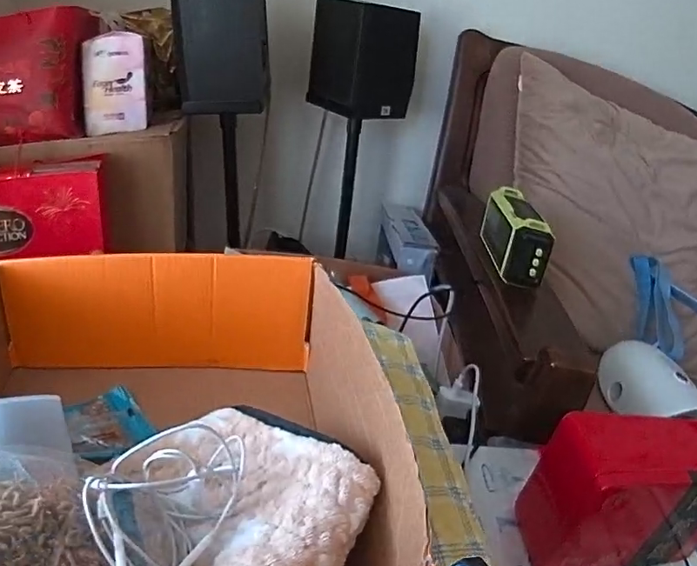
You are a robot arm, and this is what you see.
the pale plastic cup at (17, 423) camera depth: 219 mm
the fluffy peach towel at (278, 562) camera distance: 188 mm
pixel (254, 70) depth (from camera): 814 mm
lens-to-pixel (563, 42) distance: 1088 mm
farther target (pixel (94, 38), pixel (203, 107)): Pixel (203, 107)
